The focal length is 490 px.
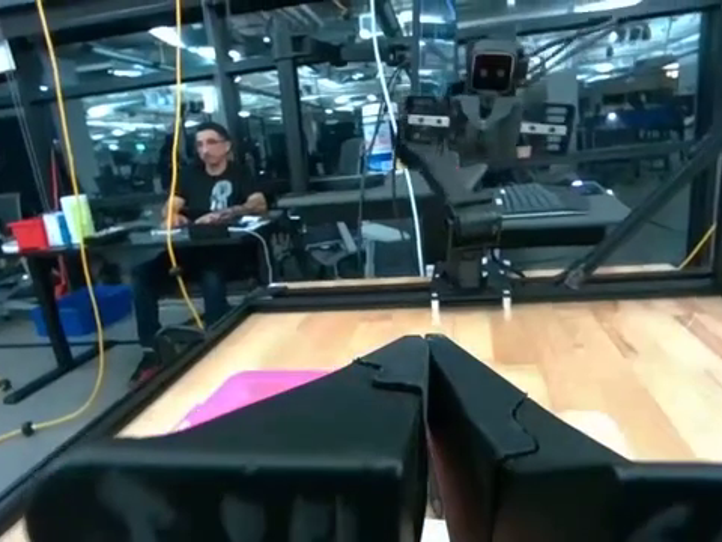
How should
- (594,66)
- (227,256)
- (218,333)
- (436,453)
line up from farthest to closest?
(594,66)
(227,256)
(218,333)
(436,453)

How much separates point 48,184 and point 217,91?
1344 millimetres

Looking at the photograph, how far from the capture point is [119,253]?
6.883 ft

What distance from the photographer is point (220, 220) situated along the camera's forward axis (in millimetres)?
2043

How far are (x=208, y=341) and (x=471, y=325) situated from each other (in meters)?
0.362

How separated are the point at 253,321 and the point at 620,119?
290.4cm

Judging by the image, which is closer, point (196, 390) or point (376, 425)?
point (376, 425)

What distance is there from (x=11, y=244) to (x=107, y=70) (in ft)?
5.853

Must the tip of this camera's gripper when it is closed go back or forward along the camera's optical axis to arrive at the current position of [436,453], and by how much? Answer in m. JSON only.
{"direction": "back", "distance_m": 0.021}

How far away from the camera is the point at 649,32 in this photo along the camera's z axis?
274.9cm

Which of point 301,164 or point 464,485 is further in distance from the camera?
point 301,164

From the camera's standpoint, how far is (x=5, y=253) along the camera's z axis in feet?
7.336

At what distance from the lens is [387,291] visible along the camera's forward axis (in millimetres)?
813

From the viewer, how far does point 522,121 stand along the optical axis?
525mm

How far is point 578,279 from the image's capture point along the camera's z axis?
0.715m

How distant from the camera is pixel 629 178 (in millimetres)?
2921

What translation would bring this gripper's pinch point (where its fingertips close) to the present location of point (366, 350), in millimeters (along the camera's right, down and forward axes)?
(-4, 81, 515)

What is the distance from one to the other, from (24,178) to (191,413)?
12.689ft

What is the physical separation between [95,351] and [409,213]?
2447 mm

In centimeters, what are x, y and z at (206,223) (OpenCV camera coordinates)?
(-63.3, -19.4, 200.5)

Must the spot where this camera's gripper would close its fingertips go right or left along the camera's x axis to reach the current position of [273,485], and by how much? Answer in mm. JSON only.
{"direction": "left", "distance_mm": 17}

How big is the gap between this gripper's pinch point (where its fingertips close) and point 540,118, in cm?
49.1

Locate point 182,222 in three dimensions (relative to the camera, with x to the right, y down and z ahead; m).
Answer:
(-0.780, -0.214, 2.138)

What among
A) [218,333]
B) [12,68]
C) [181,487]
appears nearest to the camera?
[181,487]

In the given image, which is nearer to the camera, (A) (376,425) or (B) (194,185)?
(A) (376,425)

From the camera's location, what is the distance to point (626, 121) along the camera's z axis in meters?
2.892

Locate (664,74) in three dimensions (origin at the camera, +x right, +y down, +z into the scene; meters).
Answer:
(1.770, -1.146, 2.817)
